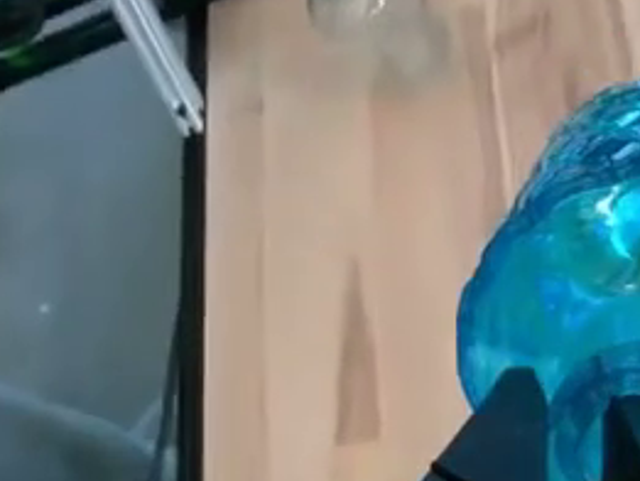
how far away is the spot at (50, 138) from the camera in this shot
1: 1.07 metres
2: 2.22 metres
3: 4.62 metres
2: 2.22 metres
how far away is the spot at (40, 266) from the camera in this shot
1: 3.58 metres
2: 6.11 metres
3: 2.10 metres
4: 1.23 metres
3: 2.10 metres
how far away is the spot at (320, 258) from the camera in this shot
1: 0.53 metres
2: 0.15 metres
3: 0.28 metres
1: 0.53 metres
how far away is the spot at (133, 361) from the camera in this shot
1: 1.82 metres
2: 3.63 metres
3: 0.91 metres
1: 1.82 metres
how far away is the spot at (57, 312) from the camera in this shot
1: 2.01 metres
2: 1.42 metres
1: 2.01 metres
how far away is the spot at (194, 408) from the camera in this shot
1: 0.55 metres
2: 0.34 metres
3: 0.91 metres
1: 0.55 metres
